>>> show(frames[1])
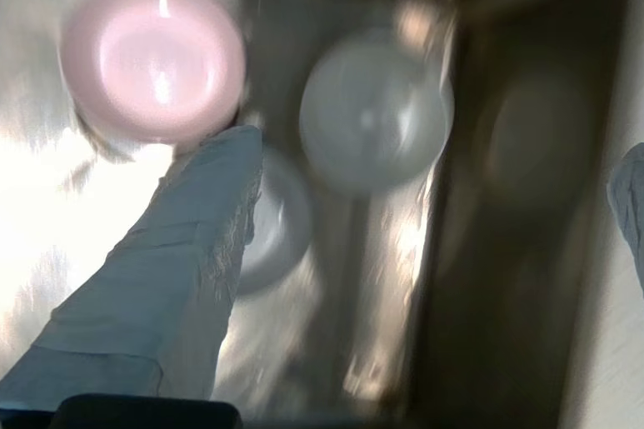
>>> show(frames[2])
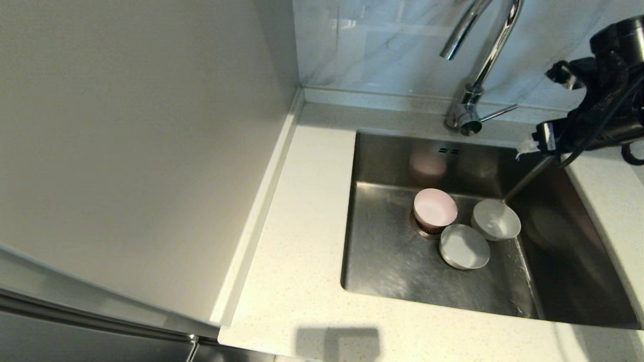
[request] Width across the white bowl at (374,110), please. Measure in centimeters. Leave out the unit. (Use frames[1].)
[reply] 12.8
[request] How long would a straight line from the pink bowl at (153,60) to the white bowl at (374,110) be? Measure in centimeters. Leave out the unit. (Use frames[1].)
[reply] 17.2
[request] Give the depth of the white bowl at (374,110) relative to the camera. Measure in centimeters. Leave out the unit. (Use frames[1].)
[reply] 44.2
